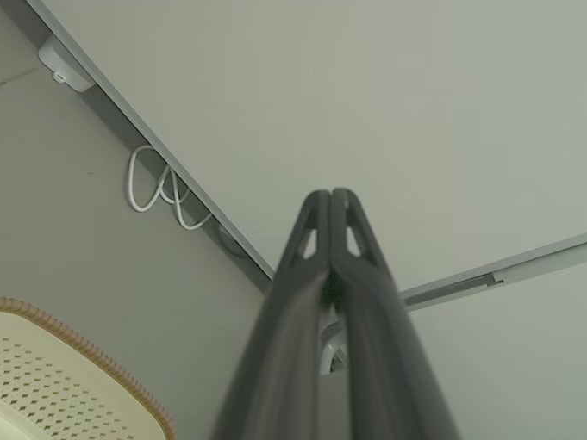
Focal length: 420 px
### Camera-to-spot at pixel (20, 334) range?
43.2 centimeters

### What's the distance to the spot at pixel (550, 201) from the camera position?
73.5 centimeters

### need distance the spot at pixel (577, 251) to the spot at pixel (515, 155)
28.5 centimeters

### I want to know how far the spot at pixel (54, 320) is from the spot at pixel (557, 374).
113.7 centimeters

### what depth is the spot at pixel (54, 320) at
42.7 centimeters

